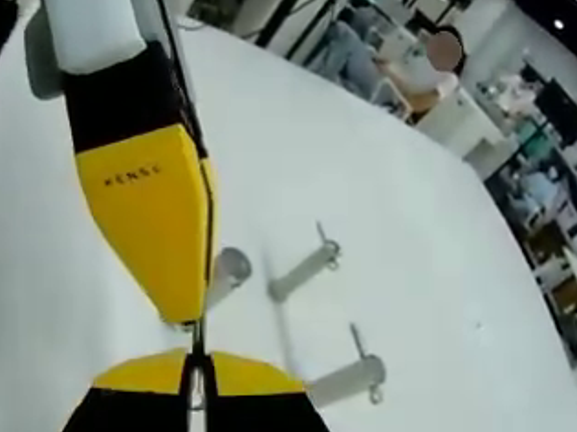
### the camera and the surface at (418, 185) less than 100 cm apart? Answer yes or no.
yes

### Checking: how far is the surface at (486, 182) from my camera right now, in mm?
about 3845 mm

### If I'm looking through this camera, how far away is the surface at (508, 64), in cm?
about 450 cm

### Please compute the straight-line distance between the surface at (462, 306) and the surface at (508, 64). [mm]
about 5391 mm

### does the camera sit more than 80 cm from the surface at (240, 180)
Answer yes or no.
no

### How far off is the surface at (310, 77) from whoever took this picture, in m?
about 0.64 m

